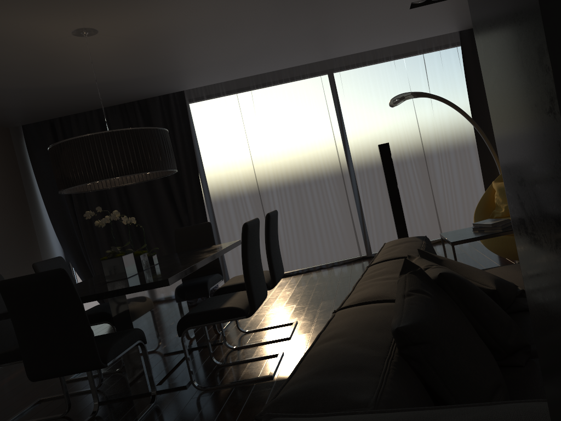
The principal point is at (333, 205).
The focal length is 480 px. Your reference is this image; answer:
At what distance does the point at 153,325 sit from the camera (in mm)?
3352

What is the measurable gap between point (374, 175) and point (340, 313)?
15.4 ft

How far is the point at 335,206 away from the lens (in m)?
6.20

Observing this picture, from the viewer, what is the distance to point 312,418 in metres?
0.87

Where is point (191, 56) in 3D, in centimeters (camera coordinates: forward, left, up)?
(448, 132, 139)

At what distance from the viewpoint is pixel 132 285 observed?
2.75 metres

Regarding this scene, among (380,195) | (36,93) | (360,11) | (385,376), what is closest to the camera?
(385,376)

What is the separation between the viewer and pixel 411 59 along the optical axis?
243 inches

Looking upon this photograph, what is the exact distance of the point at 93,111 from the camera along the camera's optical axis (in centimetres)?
585

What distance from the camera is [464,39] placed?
586cm

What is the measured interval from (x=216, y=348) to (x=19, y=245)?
3100mm

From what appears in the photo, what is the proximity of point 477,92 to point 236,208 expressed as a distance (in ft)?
11.0

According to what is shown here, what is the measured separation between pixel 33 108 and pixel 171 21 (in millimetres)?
2464

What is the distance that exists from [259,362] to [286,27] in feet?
9.21

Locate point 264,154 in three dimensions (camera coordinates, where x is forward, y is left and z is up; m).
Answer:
(6.12, 0.88, 0.65)

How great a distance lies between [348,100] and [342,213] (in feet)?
4.80

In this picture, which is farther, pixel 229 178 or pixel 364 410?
pixel 229 178

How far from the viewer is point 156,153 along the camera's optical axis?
3300 mm

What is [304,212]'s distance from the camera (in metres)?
6.22

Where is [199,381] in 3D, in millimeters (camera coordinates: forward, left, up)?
(3156, 878, -1153)

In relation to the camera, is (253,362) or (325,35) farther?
(325,35)

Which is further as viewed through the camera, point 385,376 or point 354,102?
point 354,102

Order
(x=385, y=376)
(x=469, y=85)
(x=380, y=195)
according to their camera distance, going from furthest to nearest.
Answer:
(x=380, y=195), (x=469, y=85), (x=385, y=376)
